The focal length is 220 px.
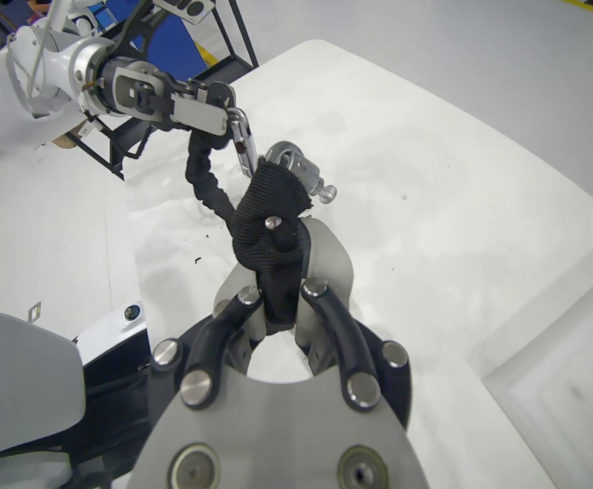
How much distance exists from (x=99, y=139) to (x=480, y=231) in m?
2.980

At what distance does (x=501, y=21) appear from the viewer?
4.709 feet

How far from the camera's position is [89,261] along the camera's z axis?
4.624 ft

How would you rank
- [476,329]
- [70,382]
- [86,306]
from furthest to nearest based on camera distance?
[86,306] → [70,382] → [476,329]

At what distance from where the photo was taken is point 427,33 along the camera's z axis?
1.578 metres

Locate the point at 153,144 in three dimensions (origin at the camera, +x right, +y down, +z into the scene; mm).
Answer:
(-336, -226, 529)

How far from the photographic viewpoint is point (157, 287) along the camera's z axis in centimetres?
34.7

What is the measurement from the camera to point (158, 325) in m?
0.318

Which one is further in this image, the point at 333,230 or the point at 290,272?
the point at 333,230

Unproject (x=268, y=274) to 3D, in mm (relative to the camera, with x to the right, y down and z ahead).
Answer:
(-9, 16, 94)

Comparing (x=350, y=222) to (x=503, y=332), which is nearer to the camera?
(x=503, y=332)

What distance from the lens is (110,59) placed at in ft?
0.674

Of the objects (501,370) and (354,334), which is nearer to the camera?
(354,334)

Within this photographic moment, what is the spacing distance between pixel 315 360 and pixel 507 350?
0.828 ft

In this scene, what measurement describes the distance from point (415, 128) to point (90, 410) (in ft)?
3.279

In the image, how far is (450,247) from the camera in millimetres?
261

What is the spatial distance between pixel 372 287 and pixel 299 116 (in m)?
0.357

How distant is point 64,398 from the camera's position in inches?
11.62

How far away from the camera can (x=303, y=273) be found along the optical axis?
0.305 feet

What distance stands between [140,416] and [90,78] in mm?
739

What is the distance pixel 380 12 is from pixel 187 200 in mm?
2720

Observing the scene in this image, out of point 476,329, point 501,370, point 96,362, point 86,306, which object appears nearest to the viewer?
point 501,370

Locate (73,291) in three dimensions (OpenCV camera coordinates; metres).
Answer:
(-1.382, 0.349, 1.331)
